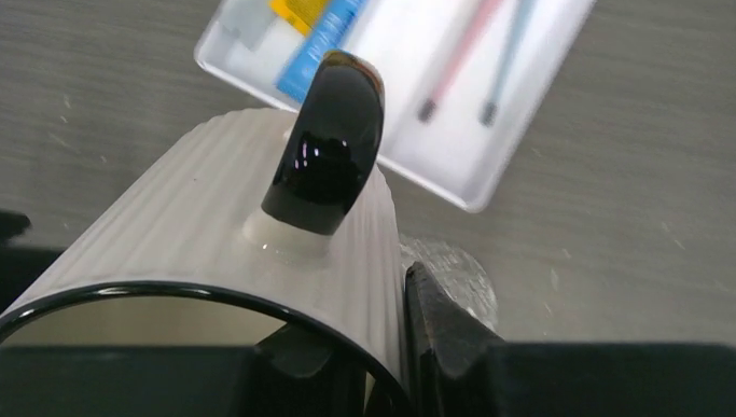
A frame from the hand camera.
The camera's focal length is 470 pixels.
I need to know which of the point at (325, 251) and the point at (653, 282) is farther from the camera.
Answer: the point at (653, 282)
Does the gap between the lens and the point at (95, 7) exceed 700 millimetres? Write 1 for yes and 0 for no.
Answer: 0
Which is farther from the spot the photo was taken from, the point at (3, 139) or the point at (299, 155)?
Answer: the point at (3, 139)
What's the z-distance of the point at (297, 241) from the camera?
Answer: roughly 93 millimetres
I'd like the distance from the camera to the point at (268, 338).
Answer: roughly 84 millimetres
